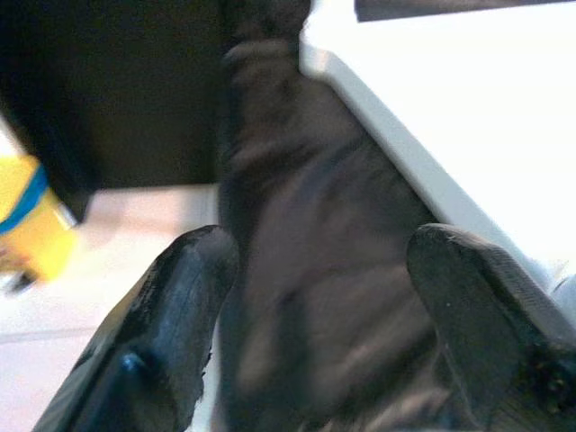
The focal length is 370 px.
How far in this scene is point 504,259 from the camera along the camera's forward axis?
7.3 centimetres

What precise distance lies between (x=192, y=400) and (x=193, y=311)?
0.056 ft

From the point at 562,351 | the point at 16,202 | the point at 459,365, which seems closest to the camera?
the point at 562,351

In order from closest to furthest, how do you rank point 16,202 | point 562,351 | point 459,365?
1. point 562,351
2. point 459,365
3. point 16,202

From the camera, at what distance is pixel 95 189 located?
2.973ft

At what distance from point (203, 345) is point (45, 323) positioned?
0.93 m

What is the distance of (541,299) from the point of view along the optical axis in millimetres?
64

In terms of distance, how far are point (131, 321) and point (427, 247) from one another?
2.81 inches

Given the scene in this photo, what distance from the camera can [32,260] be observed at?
2.644 feet

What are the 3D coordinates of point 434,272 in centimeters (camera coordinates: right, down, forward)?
(3.5, 1.4, 9.1)

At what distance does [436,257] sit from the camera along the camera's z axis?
0.09 m

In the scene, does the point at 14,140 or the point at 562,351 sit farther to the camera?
the point at 14,140

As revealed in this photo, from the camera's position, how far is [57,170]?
84.5cm

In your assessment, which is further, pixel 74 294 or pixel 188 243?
pixel 74 294

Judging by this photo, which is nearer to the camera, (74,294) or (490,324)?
(490,324)

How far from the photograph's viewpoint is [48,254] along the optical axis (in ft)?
2.74

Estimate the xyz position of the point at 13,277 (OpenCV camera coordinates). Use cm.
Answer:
(-66.2, 14.9, 85.8)

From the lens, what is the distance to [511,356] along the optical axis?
0.06 meters

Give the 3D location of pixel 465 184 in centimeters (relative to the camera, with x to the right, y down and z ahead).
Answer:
(10.0, -1.8, 20.9)

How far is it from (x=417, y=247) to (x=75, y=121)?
91.3 centimetres

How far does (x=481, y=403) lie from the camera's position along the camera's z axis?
0.07 m
